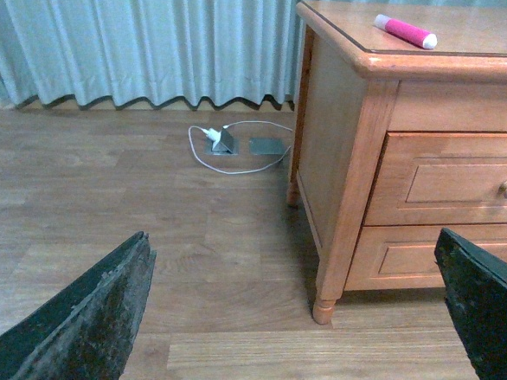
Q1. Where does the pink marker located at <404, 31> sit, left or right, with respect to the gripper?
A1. right

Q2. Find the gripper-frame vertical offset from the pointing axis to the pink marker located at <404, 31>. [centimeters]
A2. up 1.4

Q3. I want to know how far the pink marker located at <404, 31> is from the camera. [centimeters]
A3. 39.9

